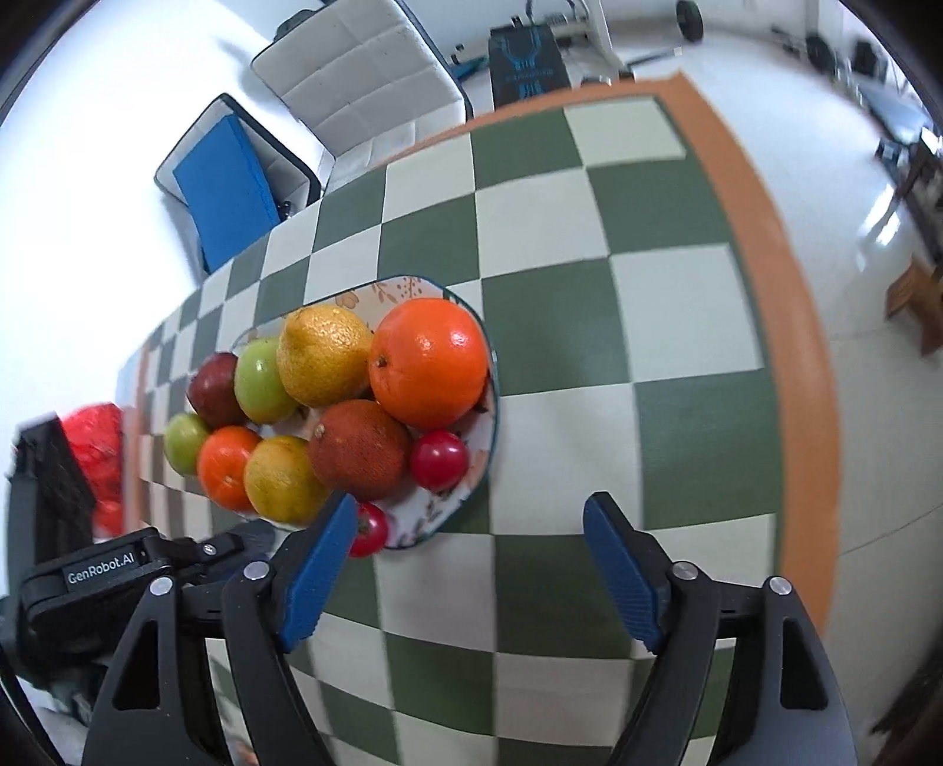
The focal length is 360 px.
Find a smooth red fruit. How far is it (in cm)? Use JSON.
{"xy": [440, 456], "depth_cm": 16.5}
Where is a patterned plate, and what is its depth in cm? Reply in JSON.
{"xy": [417, 511], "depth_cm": 18.6}
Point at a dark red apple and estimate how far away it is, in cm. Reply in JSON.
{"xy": [211, 392], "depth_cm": 21.8}
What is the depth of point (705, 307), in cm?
15.8
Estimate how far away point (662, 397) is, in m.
0.163
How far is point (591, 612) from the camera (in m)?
0.158
